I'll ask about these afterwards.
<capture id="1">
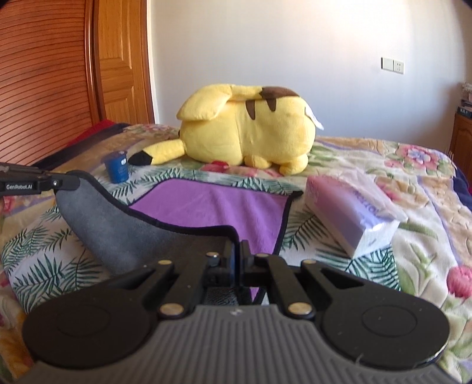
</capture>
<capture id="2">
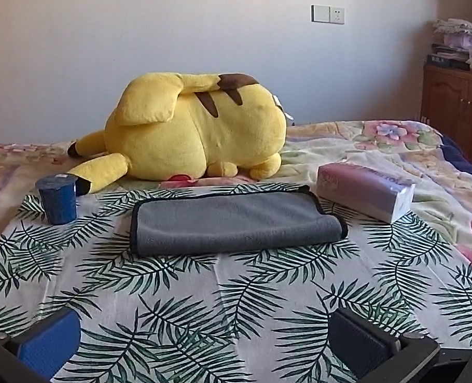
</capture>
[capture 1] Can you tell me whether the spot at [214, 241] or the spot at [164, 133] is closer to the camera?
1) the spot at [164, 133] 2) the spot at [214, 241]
2) the spot at [214, 241]
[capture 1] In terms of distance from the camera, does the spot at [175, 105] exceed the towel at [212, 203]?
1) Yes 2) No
1) Yes
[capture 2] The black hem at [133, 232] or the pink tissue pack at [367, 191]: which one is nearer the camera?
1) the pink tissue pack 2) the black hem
2) the black hem
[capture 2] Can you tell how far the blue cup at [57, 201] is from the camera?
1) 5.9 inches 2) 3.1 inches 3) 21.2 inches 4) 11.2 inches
3) 21.2 inches
